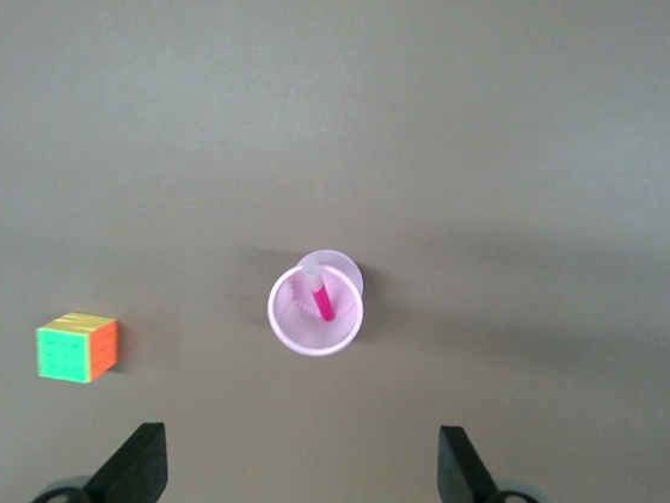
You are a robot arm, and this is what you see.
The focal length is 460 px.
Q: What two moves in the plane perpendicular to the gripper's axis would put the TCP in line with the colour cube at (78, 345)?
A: Left 27.5 cm, down 4.2 cm.
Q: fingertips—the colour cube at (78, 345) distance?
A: Roughly 44.6 cm.
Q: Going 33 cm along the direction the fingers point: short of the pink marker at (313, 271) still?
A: no
